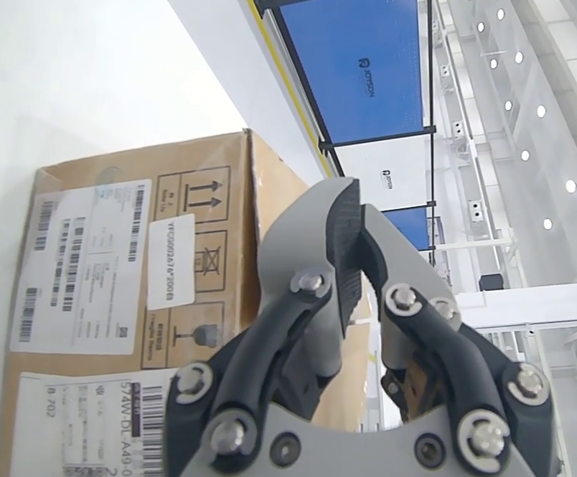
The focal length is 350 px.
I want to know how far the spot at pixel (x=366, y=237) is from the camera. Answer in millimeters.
Estimated at 111 mm.
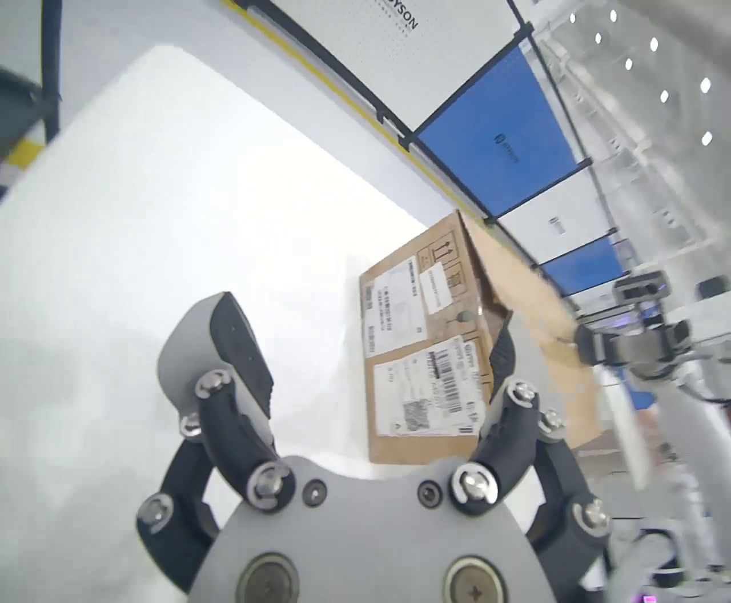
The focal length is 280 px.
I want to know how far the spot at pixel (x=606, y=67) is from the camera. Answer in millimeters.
Estimated at 3547 mm.
